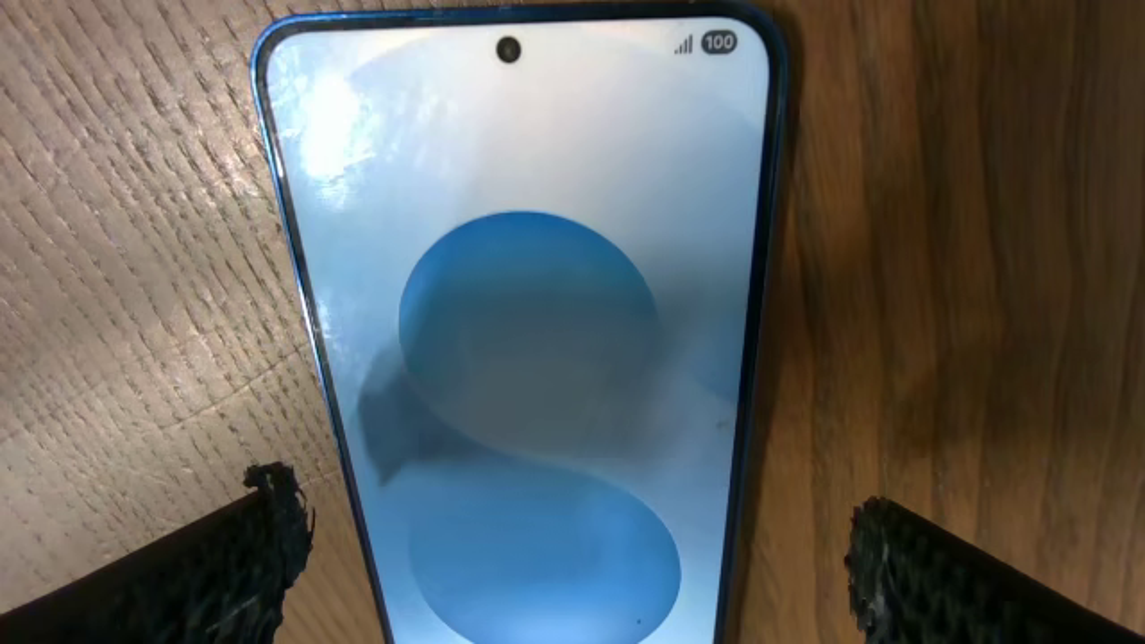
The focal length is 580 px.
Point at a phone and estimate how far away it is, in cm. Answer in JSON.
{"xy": [523, 151], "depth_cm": 8.6}
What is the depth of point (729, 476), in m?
0.108
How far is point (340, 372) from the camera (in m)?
0.102
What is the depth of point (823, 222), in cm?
9.6
